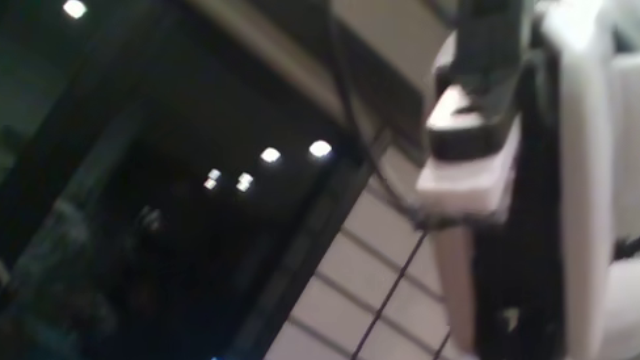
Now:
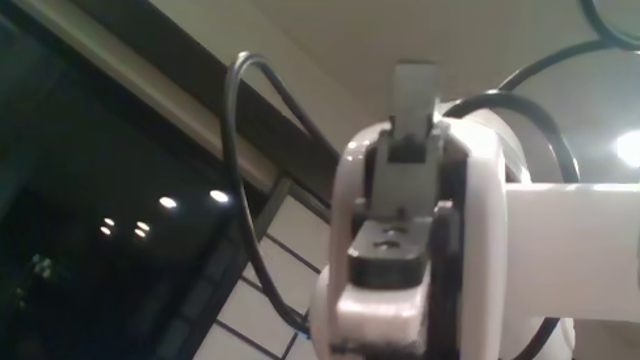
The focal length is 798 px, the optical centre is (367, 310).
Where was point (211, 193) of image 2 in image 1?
[312, 147]
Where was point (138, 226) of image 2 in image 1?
[241, 179]
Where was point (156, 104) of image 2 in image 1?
[260, 57]
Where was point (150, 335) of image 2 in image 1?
[251, 287]
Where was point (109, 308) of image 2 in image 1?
[213, 259]
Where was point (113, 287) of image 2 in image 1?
[217, 238]
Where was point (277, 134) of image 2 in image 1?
[379, 86]
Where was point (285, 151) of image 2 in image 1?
[386, 104]
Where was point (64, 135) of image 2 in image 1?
[173, 89]
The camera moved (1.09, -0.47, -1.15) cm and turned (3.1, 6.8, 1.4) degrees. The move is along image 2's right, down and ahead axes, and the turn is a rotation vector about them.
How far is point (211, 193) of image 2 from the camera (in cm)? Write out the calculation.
Same point in image 1: (312, 147)
Lens distortion: small
Corrected for the turn = (312, 147) rotated by (-3.1, -6.8, -1.4) degrees = (213, 192)
Disparity in x = 213 − 211 = 2 px, too small to triangulate
Depth by eye ≈ 438.8 cm
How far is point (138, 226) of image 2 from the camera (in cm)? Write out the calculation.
Same point in image 1: (241, 179)
Lens distortion: small
Corrected for the turn = (241, 179) rotated by (-3.1, -6.8, -1.4) degrees = (140, 225)
Disparity in x = 140 − 138 = 2 px, too small to triangulate
Depth by eye ≈ 417.8 cm
